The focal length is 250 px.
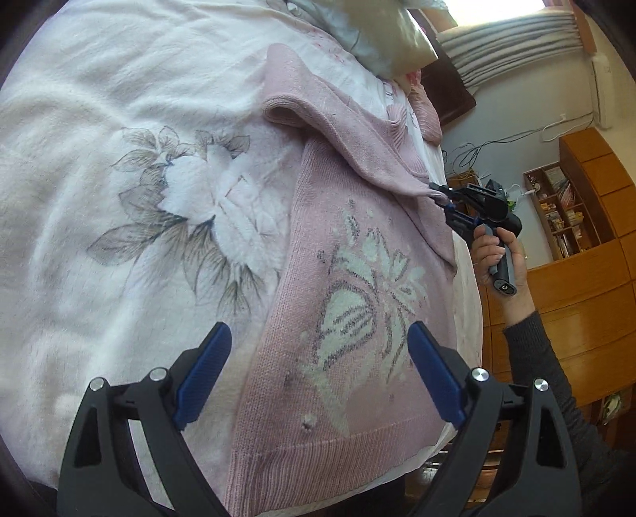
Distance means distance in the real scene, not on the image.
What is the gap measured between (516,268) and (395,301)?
22.5 cm

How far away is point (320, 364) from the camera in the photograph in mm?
162

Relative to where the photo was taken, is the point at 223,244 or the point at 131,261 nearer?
the point at 131,261

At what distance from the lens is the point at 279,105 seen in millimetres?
186

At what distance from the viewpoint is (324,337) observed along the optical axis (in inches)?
6.75

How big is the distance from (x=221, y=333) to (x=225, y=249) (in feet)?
0.184

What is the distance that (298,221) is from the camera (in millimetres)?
186

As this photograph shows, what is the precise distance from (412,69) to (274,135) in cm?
88.5

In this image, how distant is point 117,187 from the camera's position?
0.292 feet

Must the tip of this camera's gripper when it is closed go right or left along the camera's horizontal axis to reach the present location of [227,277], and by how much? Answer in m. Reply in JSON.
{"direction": "left", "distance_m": 0.052}

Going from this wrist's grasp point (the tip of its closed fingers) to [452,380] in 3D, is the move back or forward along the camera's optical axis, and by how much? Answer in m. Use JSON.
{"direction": "back", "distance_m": 0.063}

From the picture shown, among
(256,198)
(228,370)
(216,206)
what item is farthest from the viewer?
(256,198)

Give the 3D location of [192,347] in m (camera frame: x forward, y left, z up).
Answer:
(0.106, 0.064, -0.043)

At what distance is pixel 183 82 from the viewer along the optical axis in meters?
0.124

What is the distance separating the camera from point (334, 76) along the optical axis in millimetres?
338

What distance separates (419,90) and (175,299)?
1.364 metres

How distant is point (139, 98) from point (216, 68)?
0.087 meters

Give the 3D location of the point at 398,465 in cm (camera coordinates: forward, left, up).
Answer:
(21.3, -9.8, -25.3)

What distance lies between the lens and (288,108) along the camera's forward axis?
0.198m

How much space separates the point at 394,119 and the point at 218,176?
44.8 centimetres

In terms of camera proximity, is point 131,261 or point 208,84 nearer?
point 131,261

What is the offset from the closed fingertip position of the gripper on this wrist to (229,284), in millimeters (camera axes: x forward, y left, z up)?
(2, 51, 22)

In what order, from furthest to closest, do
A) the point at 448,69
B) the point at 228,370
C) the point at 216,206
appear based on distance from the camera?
the point at 448,69 → the point at 216,206 → the point at 228,370

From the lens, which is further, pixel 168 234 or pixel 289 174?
pixel 289 174

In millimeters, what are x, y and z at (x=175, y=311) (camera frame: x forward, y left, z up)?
(104, 71, -25)

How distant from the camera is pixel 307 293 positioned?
0.170 meters

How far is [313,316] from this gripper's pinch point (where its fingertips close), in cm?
3.8
